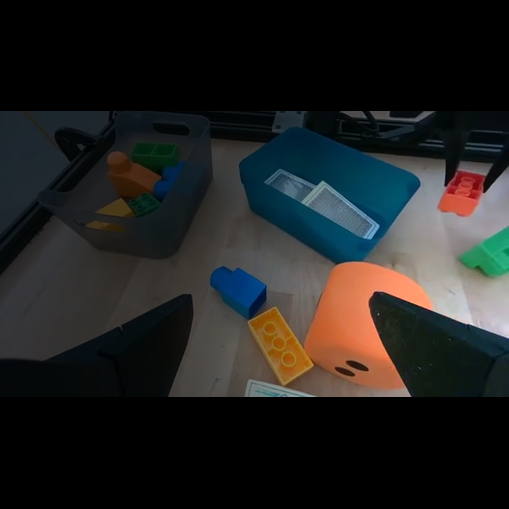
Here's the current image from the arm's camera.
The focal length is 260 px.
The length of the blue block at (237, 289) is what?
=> 6.2cm
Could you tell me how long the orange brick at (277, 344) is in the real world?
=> 6.5cm
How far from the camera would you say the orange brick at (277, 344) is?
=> 24.0cm
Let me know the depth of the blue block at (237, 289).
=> 25.7cm
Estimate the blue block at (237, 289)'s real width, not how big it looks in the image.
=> 3.9cm
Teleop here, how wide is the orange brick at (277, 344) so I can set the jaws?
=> 3.3cm
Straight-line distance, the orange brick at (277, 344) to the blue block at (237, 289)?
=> 6.5cm
